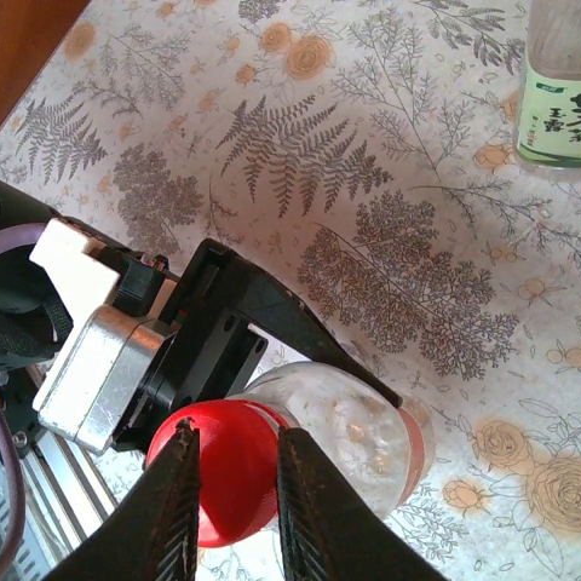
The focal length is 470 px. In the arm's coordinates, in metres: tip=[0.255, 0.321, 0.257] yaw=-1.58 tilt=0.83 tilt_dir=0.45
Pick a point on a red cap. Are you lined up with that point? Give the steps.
Red cap: pixel (223, 472)
Where the gripper would land if it went straight down: (249, 451)
Error right in the image ≈ -0.005 m
Error up in the image ≈ -0.004 m
Image right, in the arm's axes = (cos(yaw), sin(yaw)) = (cos(-1.58), sin(-1.58)) = (-0.009, -1.000)
Image up, in the arm's axes = (-sin(yaw), cos(yaw)) = (1.000, -0.009)
Move = error right × image right + error up × image up = -0.005 × (-0.009, -1.000) + (-0.004) × (1.000, -0.009) = (-0.004, 0.005) m
Goal = tip + move = (0.255, 0.321) + (-0.004, 0.005) = (0.251, 0.326) m
Length of the move = √((-0.004)² + 0.005²) = 0.006 m
Lined up (within 0.02 m)? 0.006 < 0.02, so yes
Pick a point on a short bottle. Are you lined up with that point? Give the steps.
Short bottle: pixel (356, 436)
Where the gripper would land if it went straight down: (249, 451)
Error right in the image ≈ 0.005 m
Error up in the image ≈ 0.000 m
Image right, in the arm's axes = (cos(yaw), sin(yaw)) = (cos(-1.58), sin(-1.58)) = (-0.009, -1.000)
Image up, in the arm's axes = (-sin(yaw), cos(yaw)) = (1.000, -0.009)
Move = error right × image right + error up × image up = 0.005 × (-0.009, -1.000) + 0.000 × (1.000, -0.009) = (0.000, -0.005) m
Goal = tip + move = (0.255, 0.321) + (0.000, -0.005) = (0.255, 0.316) m
Length of the move = √(0.000² + (-0.005)²) = 0.005 m
Lined up (within 0.02 m)? 0.005 < 0.02, so yes
